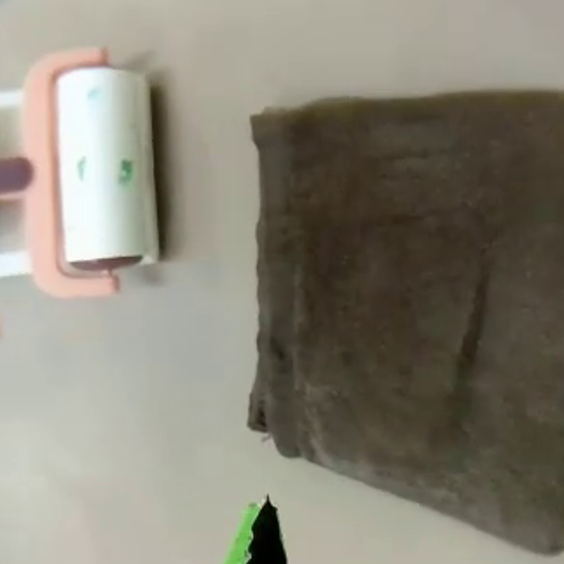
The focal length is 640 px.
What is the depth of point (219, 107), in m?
0.31
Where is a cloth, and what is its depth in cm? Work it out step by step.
Location: (437, 233)
Opposite edges: (436, 506), (438, 96)
Span in pixels = √((438 - 436)² + (506 - 96)²) = 410 px
Real span ≈ 16.3 cm
Depth = focal length × real span / span in pixels = 640 × 16.3 / 410 = 25.4 cm
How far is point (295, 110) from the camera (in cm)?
26.5
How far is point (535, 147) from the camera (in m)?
0.21
